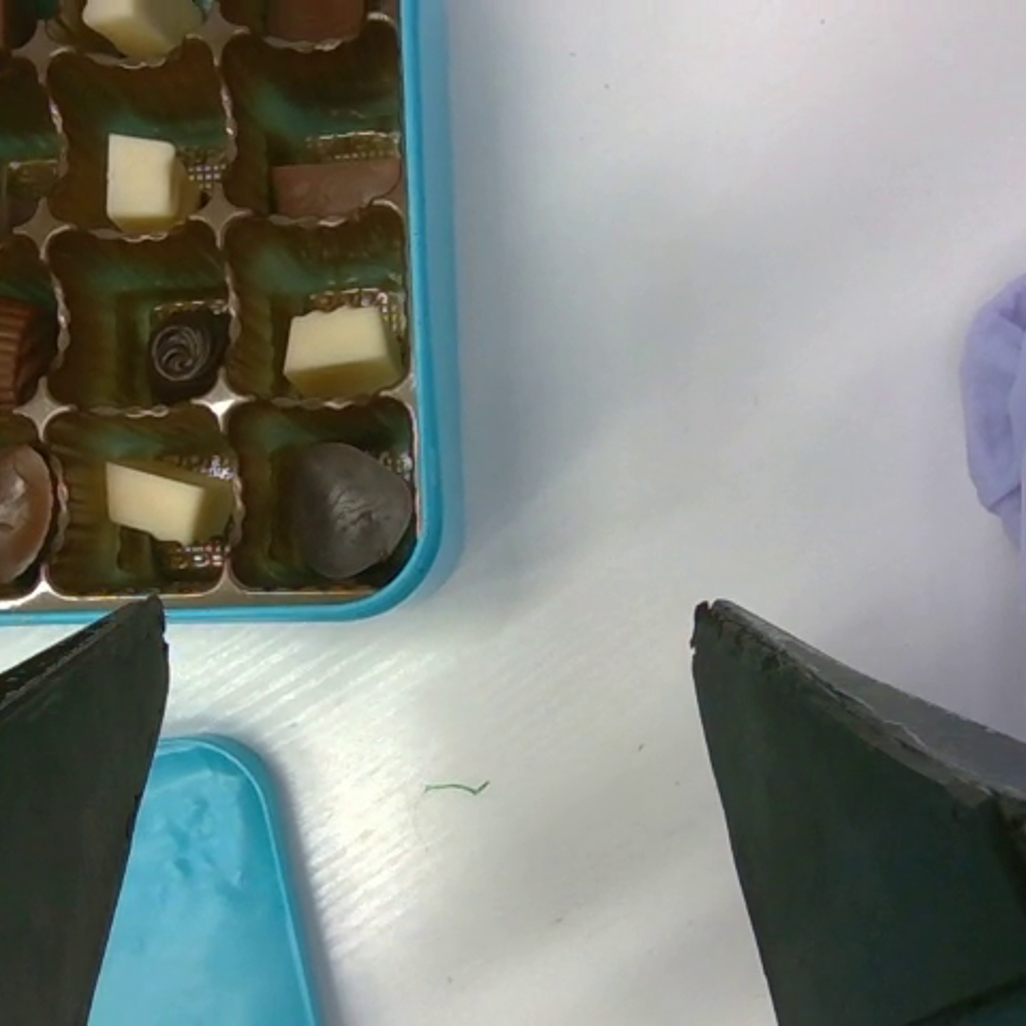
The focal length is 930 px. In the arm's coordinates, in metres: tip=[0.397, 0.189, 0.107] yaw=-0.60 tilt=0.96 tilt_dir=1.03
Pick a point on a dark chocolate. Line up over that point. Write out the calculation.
Dark chocolate: at (349, 507)
Spot straight below the gripper: (461, 606)
Gap right in the picture: about -0.026 m
Gap up in the picture: about 0.024 m
Picture right, in the arm's axes = (cos(yaw), sin(yaw)) = (cos(-0.60), sin(-0.60)) = (0.825, -0.565)
Picture up, in the arm's axes = (-sin(yaw), cos(yaw)) = (0.565, 0.825)
Move = gap right * picture right + gap up * picture up = -0.026 * (0.825, -0.565) + 0.024 * (0.565, 0.825) = (-0.008, 0.034) m
New position = tip + move = (0.397, 0.189) + (-0.008, 0.034) = (0.389, 0.223) m
Distance to move = sqrt((-0.008)^2 + 0.034^2) = 0.035 m
Lined up already (within 0.02 m)? 0.035 >= 0.02, so no
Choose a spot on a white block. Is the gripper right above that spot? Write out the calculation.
White block: at (343, 362)
Spot straight below the gripper: (461, 606)
Gap right in the picture: about -0.027 m
Gap up in the picture: about 0.059 m
Picture right, in the arm's axes = (cos(yaw), sin(yaw)) = (cos(-0.60), sin(-0.60)) = (0.825, -0.565)
Picture up, in the arm's axes = (-sin(yaw), cos(yaw)) = (0.565, 0.825)
Move = gap right * picture right + gap up * picture up = -0.027 * (0.825, -0.565) + 0.059 * (0.565, 0.825) = (0.011, 0.064) m
New position = tip + move = (0.397, 0.189) + (0.011, 0.064) = (0.408, 0.253) m
Distance to move = sqrt(0.011^2 + 0.064^2) = 0.065 m
Lined up (within 0.02 m)? 0.065 >= 0.02, so no
